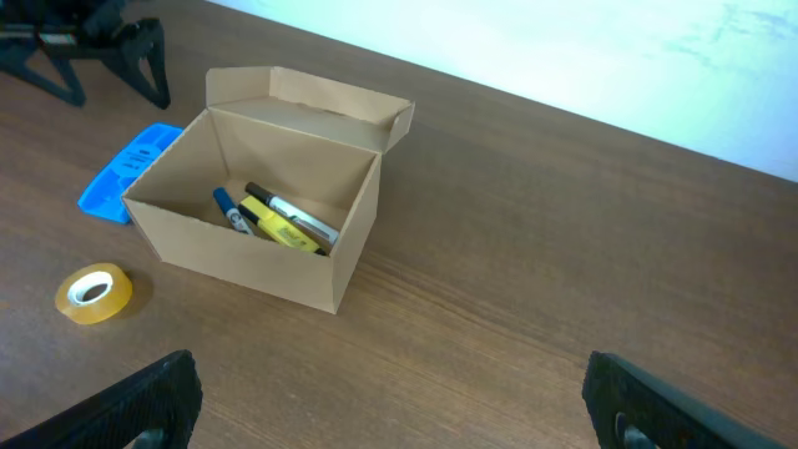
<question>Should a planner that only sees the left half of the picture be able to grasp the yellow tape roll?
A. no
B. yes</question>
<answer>B</answer>
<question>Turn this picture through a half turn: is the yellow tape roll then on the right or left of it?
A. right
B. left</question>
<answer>A</answer>
